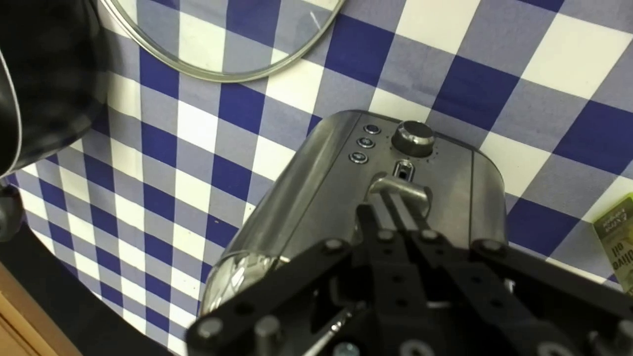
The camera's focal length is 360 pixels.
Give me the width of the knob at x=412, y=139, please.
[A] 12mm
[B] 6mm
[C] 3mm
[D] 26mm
D

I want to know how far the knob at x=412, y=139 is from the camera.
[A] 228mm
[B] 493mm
A

